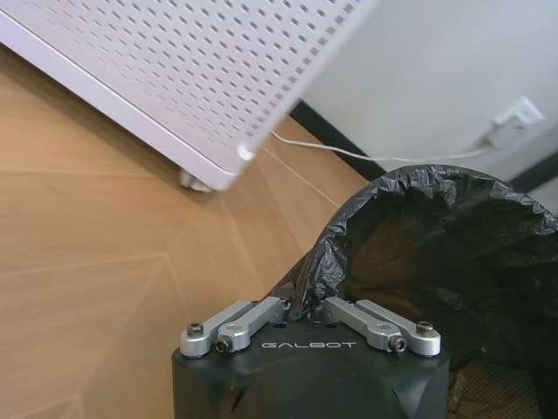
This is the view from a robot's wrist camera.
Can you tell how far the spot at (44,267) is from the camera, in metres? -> roughly 0.381 metres
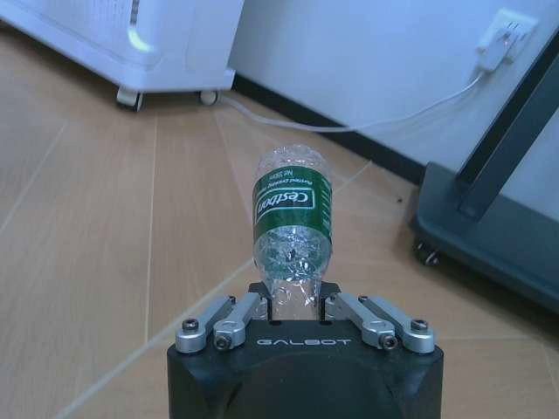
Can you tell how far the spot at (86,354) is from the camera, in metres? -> roughly 0.264 metres
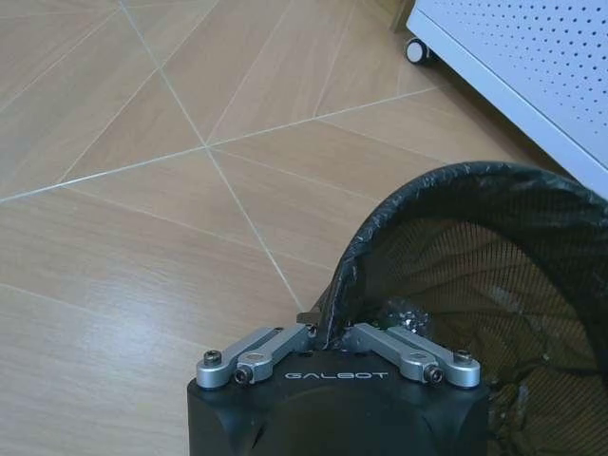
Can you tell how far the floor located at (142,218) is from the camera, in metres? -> roughly 0.472 metres
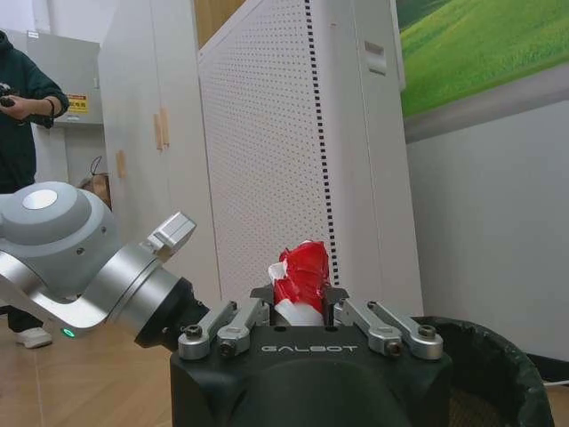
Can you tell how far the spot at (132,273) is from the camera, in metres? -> roughly 0.291 metres
